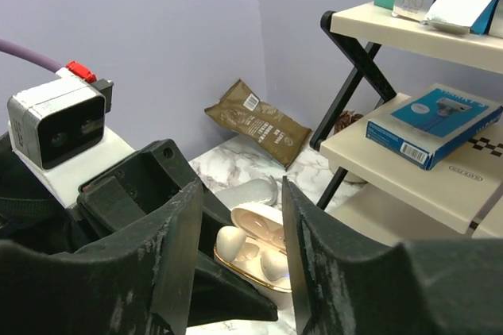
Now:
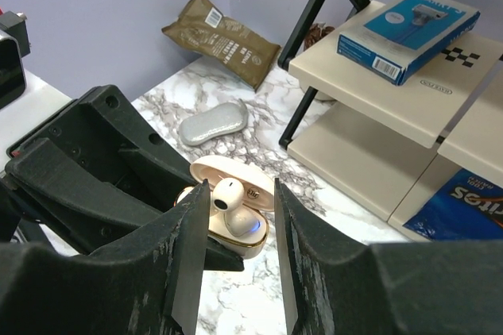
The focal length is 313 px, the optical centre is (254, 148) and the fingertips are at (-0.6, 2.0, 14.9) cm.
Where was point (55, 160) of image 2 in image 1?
[117, 196]
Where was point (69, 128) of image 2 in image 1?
[130, 172]
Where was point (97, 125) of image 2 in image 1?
[153, 172]
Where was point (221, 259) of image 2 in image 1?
[255, 304]
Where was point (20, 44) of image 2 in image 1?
[106, 102]
